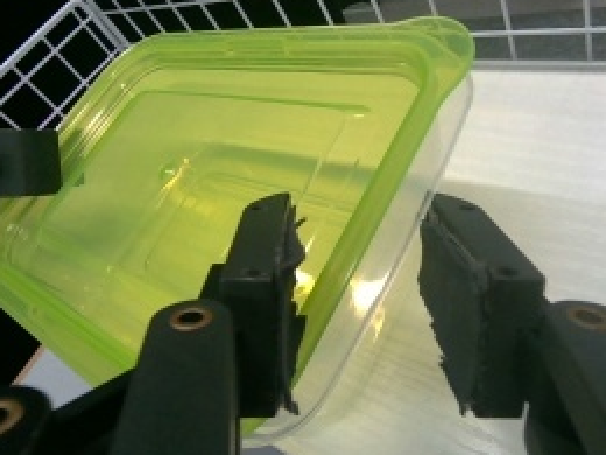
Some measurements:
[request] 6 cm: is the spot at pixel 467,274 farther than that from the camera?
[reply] Yes.
